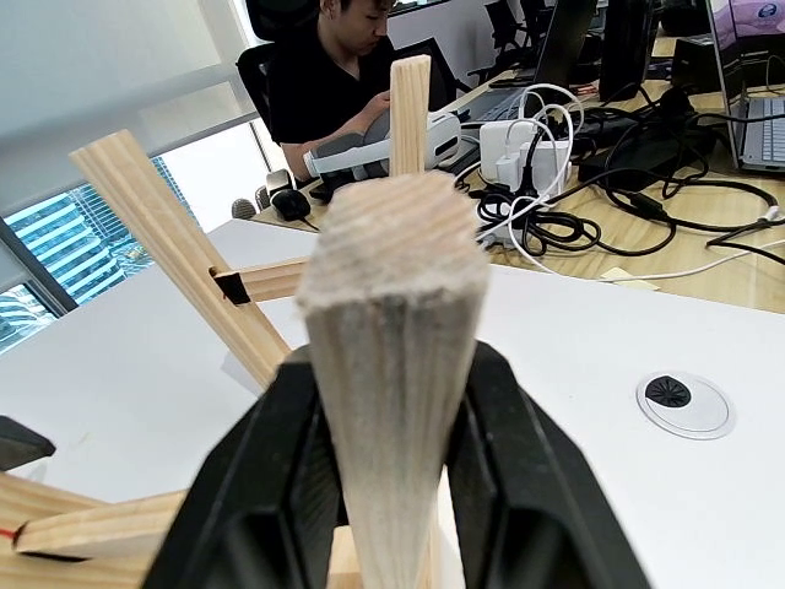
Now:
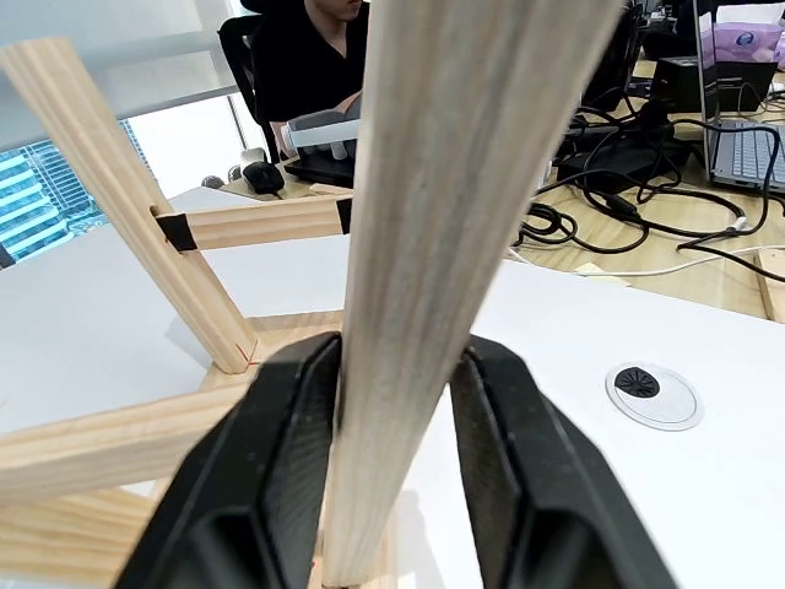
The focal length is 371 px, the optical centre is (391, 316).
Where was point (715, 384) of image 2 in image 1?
[748, 389]
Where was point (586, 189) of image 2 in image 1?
[608, 189]
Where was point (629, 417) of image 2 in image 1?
[661, 428]
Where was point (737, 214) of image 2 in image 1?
[769, 202]
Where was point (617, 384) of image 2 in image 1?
[648, 395]
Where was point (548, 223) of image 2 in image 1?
[571, 230]
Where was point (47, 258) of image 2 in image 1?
[106, 300]
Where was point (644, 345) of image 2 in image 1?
[674, 351]
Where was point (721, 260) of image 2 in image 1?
[752, 256]
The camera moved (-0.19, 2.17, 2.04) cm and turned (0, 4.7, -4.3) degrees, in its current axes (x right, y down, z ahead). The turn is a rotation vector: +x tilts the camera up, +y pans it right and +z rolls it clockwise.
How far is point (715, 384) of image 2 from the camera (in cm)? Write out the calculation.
Match in image 1: (748, 389)
Lens distortion: small
Without the rotation = (748, 389) rotated by (0, -4.7, 4.3) degrees = (688, 408)
Parallax in x = 688 - 715 = -27 px
Pixels from centre = 688 - 391 = 297 px
Depth = (focal length * move right - pixels from centre * move ahead) / parallax = (371 * (-0.19) - 297 * 2.04) / (-27) = (-70.49 - 605.88) / (-27) = -676.37 / (-27) = 25.1 cm
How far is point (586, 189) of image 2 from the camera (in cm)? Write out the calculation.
Match in image 1: (608, 189)
Lens distortion: small
Without the rotation = (608, 189) rotated by (0, -4.7, 4.3) degrees = (577, 209)
Parallax in y = 209 - 189 = 20 px
Pixels from centre = 209 - 316 = -107 px
Depth = (focal length * move down - pixels from centre * move ahead) / parallax = (371 * 2.17 - (-107) * 2.04) / 20 = (805.07 - (-218.28)) / 20 = 1023.35 / 20 = 51.2 cm
